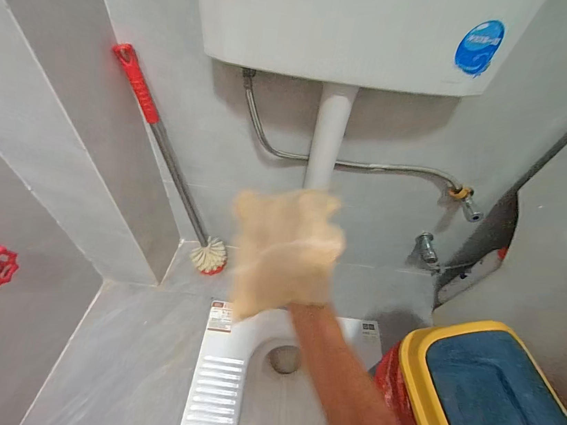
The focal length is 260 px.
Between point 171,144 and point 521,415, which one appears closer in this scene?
point 521,415

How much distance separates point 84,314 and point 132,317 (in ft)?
0.364

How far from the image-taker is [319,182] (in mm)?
501

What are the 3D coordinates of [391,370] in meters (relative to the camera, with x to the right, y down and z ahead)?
(0.174, 0.255, 0.425)

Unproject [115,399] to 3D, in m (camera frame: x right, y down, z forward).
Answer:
(-0.345, 0.384, 0.540)

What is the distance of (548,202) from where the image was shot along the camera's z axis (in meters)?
0.470

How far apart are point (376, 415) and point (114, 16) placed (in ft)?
2.025

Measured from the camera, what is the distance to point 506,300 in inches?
19.79

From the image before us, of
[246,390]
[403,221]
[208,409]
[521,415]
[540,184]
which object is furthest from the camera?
[403,221]

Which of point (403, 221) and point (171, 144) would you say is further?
point (403, 221)

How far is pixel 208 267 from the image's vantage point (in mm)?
696

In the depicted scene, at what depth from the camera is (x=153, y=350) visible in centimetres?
60.6

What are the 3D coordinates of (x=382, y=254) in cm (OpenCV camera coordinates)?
(28.5, 12.1, 75.4)

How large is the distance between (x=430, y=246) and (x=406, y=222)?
8.2 centimetres

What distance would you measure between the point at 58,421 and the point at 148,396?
0.157 m

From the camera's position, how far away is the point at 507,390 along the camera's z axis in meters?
0.335

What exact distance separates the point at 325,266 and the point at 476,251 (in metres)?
0.556

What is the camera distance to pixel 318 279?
0.280m

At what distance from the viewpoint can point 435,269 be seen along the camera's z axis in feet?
2.503

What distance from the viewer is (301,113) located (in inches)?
19.09

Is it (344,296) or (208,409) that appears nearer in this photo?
(208,409)

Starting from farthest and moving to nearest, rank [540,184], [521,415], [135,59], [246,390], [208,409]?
1. [246,390]
2. [208,409]
3. [540,184]
4. [135,59]
5. [521,415]

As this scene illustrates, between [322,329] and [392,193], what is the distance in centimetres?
51.2
